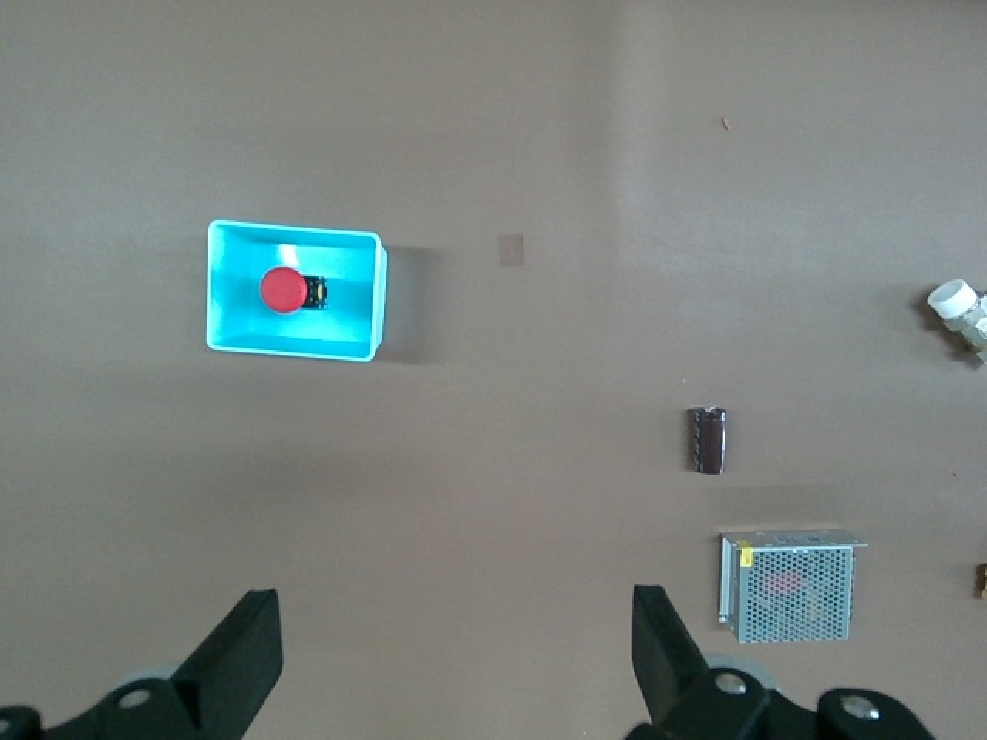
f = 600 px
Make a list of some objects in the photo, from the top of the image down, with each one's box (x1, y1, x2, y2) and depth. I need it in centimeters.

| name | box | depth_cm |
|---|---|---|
| blue plastic bin | [207, 220, 387, 362] | 57.4 |
| red emergency stop button | [261, 267, 308, 313] | 49.9 |
| black cylindrical capacitor | [691, 407, 726, 475] | 57.2 |
| metal power supply | [719, 530, 865, 643] | 58.2 |

